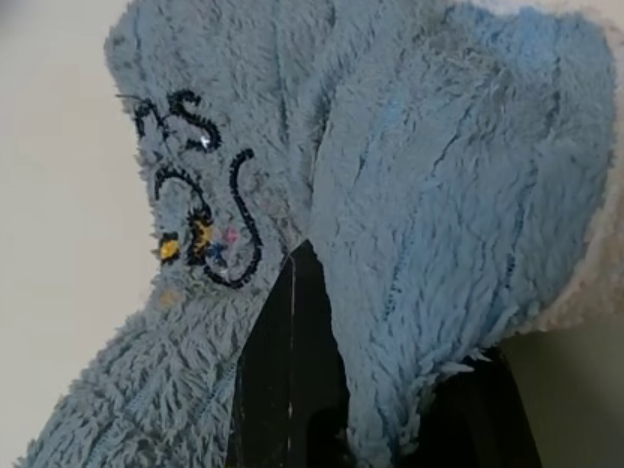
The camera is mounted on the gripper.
[INFO] camera depth of pixel (396, 101): 0.095 m.
[INFO] depth to pixel (63, 39): 0.191 m.
[INFO] pixel (308, 425) depth (from camera): 0.078 m.
